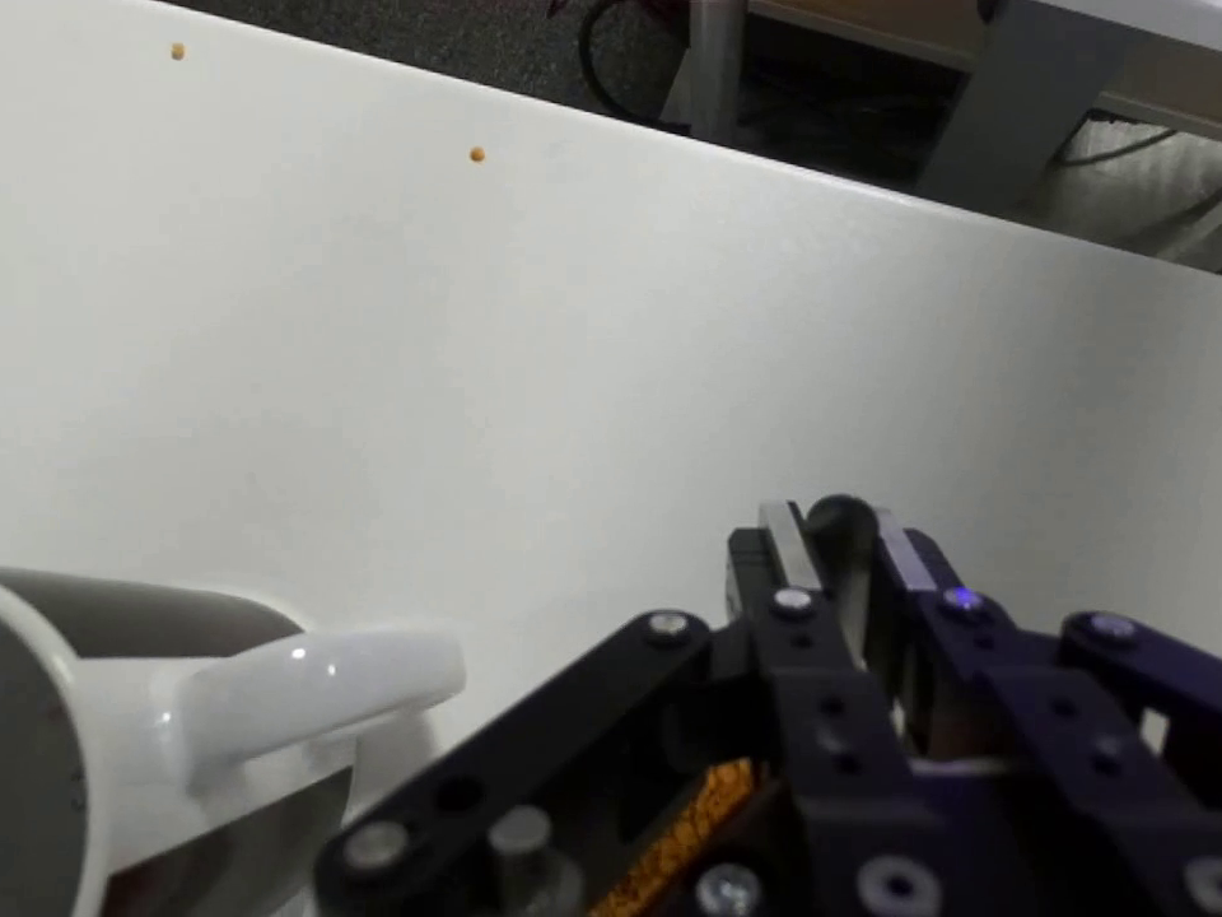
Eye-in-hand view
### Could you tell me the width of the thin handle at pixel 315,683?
Approximately 18 mm.

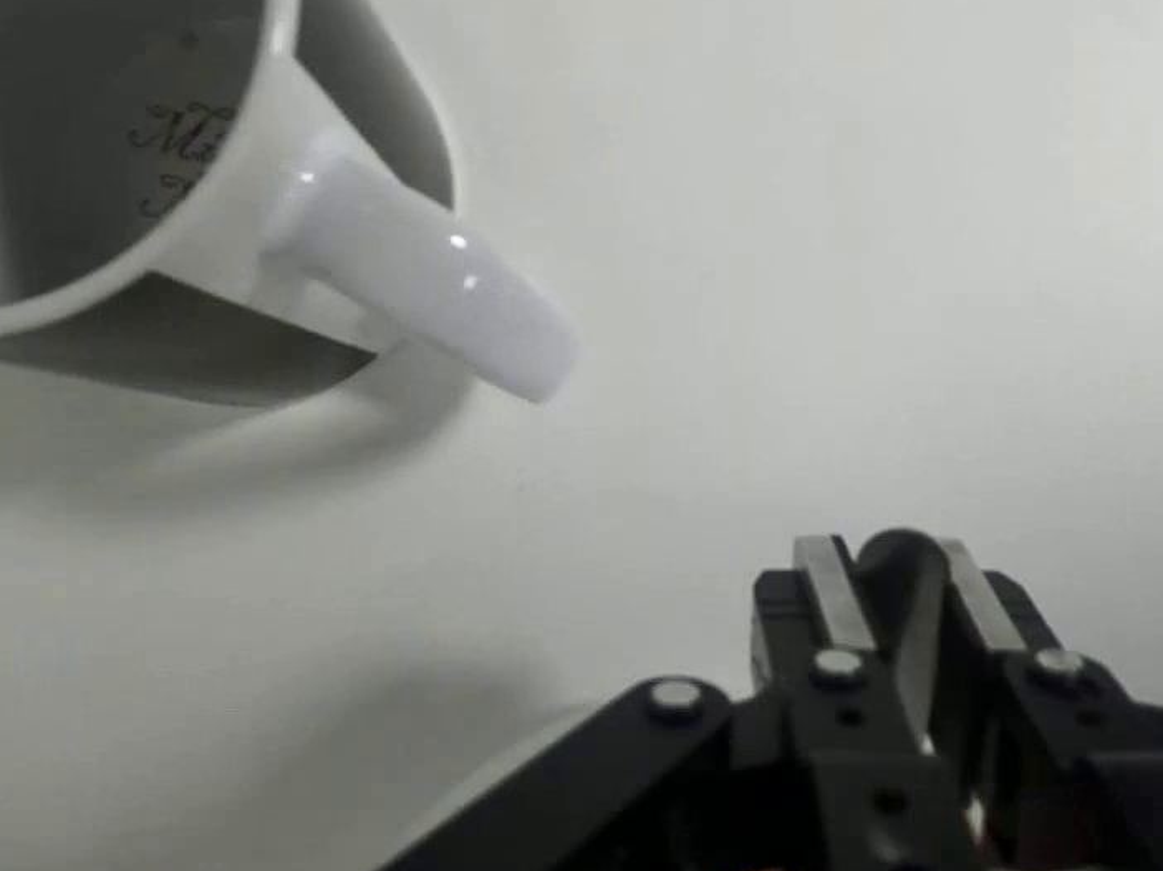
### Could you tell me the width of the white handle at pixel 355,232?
Approximately 17 mm.

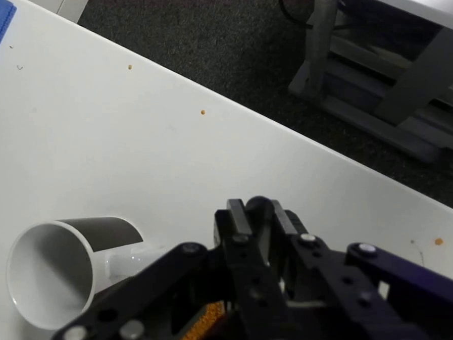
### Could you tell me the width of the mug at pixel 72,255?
Approximately 69 mm.

